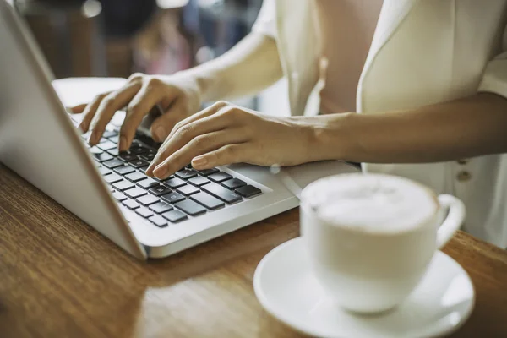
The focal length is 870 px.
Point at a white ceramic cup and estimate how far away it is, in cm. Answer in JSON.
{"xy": [374, 253], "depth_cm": 65.5}
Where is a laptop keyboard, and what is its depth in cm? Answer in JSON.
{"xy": [166, 191], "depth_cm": 87.0}
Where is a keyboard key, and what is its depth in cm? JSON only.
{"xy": [221, 193], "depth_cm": 86.5}
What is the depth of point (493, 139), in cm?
100.1
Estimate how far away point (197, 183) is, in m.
0.886
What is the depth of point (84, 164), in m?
0.723
